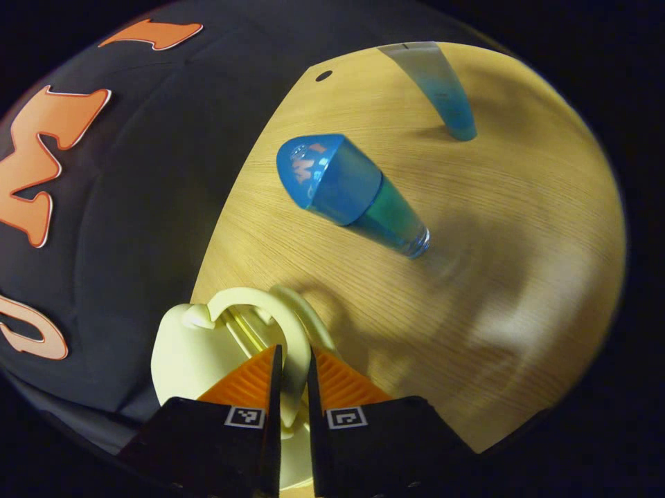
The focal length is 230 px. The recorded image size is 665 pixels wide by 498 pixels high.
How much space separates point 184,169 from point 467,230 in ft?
1.758

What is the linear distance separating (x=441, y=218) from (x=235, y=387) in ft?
0.792

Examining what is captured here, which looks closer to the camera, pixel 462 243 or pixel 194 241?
pixel 462 243

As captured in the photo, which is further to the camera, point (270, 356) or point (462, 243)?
point (462, 243)

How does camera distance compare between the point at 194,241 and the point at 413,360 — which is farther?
the point at 194,241

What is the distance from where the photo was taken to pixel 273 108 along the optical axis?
497 millimetres

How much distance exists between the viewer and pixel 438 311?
0.642ft

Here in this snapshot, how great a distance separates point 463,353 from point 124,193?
627 mm

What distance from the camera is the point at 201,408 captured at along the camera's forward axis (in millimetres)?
52

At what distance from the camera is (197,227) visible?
48.4 centimetres

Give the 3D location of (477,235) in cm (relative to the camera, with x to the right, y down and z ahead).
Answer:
(14.8, -1.6, 19.0)

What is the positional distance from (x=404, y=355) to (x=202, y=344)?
20.2 cm

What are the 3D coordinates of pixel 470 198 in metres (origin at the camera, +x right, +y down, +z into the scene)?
(0.152, -0.061, 0.202)

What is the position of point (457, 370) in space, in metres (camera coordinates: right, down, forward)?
(0.131, 0.131, 0.162)

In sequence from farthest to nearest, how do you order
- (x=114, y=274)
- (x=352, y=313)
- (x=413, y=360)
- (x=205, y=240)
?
(x=205, y=240)
(x=114, y=274)
(x=352, y=313)
(x=413, y=360)

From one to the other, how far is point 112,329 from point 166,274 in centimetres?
26.6

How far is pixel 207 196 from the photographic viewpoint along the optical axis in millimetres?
471

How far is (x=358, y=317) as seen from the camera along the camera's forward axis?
9.75 inches

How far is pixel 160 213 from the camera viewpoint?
1.272 feet

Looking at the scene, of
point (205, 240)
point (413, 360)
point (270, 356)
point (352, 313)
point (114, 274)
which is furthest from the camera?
point (205, 240)

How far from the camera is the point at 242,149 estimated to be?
0.487 metres

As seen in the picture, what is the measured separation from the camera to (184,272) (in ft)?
1.612

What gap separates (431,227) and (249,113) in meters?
0.540
